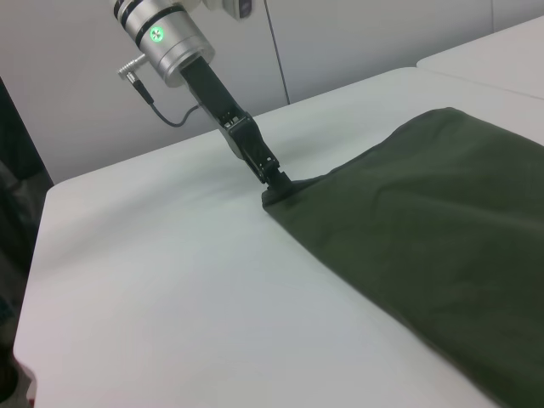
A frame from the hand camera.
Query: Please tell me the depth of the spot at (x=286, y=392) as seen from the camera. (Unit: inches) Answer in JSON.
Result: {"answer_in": 12.1}
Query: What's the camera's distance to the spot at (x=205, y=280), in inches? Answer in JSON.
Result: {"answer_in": 17.2}
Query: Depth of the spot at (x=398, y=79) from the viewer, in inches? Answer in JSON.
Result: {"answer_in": 31.3}
